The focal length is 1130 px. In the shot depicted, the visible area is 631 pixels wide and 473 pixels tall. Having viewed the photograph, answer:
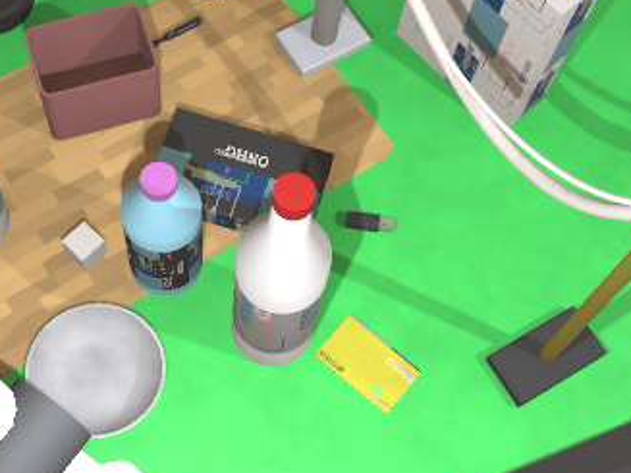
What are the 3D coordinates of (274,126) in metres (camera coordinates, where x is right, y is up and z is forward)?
(-0.041, 0.112, 1.151)

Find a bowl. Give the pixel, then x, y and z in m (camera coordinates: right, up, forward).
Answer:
(99, 367), at (-0.198, -0.120, 1.033)

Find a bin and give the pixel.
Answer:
[91, 60]

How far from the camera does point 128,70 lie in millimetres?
1158

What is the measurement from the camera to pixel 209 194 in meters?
1.083

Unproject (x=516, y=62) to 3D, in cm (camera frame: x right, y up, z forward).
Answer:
(18.8, 16.3, 107.0)

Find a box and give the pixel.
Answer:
[236, 166]

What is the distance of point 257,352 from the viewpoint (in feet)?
3.350

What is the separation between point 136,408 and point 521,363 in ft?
1.170

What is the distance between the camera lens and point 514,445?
41.12 inches

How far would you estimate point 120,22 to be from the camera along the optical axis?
110.8cm

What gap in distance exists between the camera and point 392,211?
1.126 m

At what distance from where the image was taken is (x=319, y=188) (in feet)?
3.594

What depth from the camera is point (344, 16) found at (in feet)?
3.910
